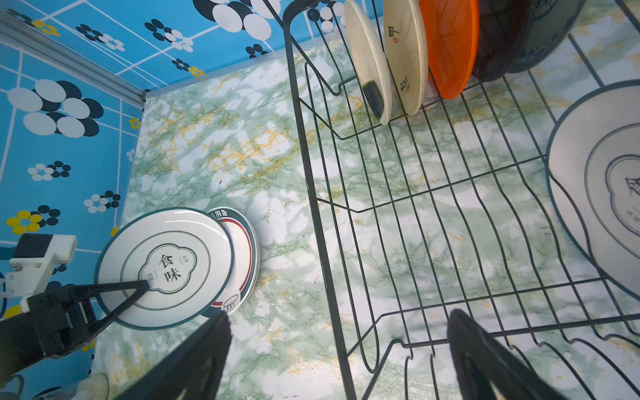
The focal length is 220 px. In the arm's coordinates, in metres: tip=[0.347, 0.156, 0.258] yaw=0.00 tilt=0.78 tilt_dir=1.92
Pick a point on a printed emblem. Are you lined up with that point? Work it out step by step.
Printed emblem: pixel (166, 263)
Where the gripper would land if lowered vertically: (389, 279)
Error right in the image ≈ -0.365 m
Error up in the image ≈ 0.016 m
Image right, in the arm's axes = (cos(yaw), sin(yaw)) = (cos(0.00), sin(0.00)) = (1.000, 0.000)
Image up, in the arm's axes = (-sin(yaw), cos(yaw)) = (0.000, 1.000)
Move = error right * image right + error up * image up = -0.365 * (1.000, 0.000) + 0.016 * (0.000, 1.000) = (-0.365, 0.016) m
New position = tip + move = (0.347, 0.156) + (-0.365, 0.016) = (-0.018, 0.172) m
Length of the move = sqrt((-0.365)^2 + 0.016^2) = 0.365 m
Lined up (within 0.02 m)? 0.365 >= 0.02, so no
